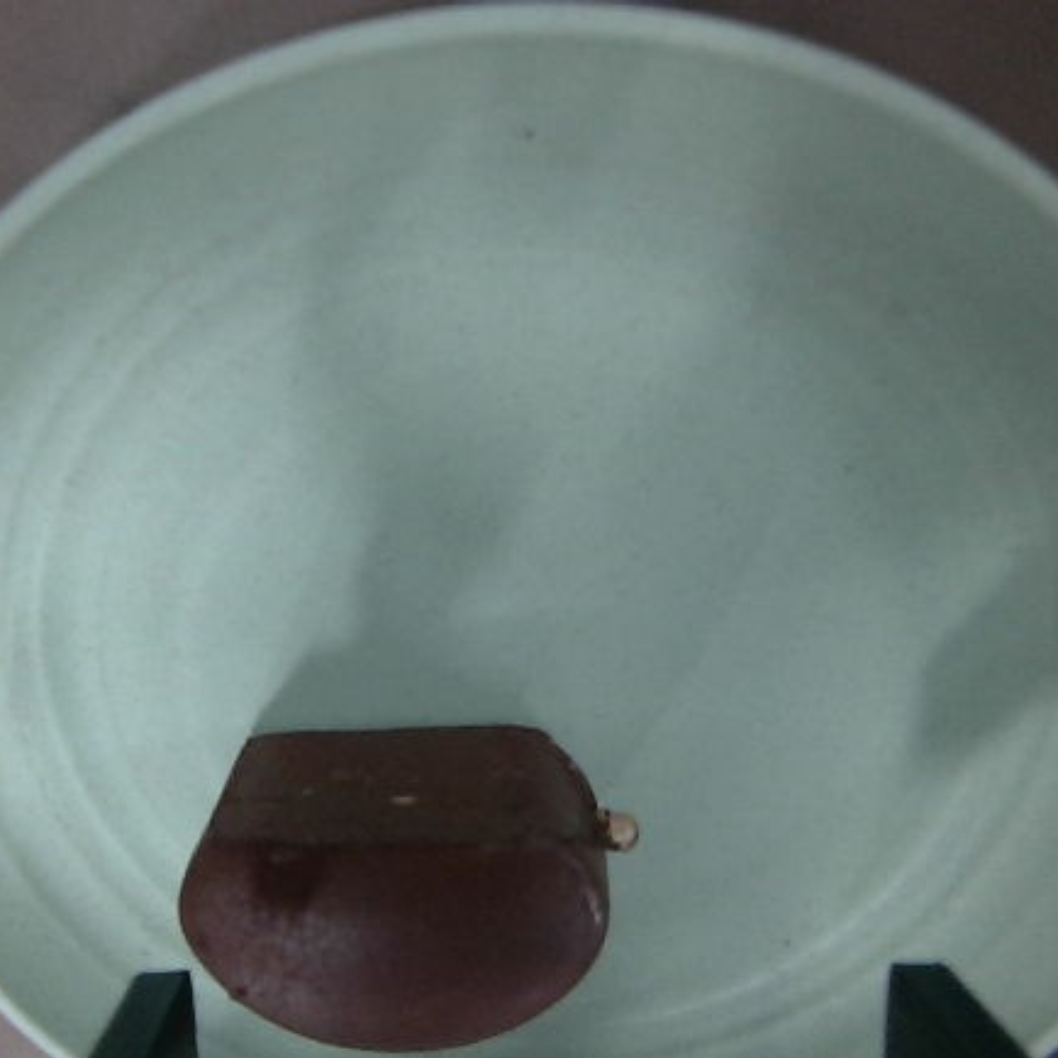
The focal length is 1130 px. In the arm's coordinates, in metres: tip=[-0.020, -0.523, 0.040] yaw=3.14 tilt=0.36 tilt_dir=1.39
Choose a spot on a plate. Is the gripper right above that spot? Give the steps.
Plate: pixel (630, 383)
Spot straight below the gripper: (532, 993)
Offset right in the picture ≈ 0.012 m
Offset up in the picture ≈ 0.078 m
Picture right, in the arm's axes = (cos(yaw), sin(yaw)) = (cos(3.14), sin(3.14)) = (-1.000, 0.002)
Picture up, in the arm's axes = (-sin(yaw), cos(yaw)) = (-0.002, -1.000)
Move = offset right · picture right + offset up · picture up = 0.012 · (-1.000, 0.002) + 0.078 · (-0.002, -1.000) = (-0.012, -0.078) m
Goal = tip + move = (-0.020, -0.523) + (-0.012, -0.078) = (-0.032, -0.601) m
Length of the move = √((-0.012)² + (-0.078)²) = 0.079 m
Lined up (within 0.02 m)? 0.079 ≥ 0.02, so no
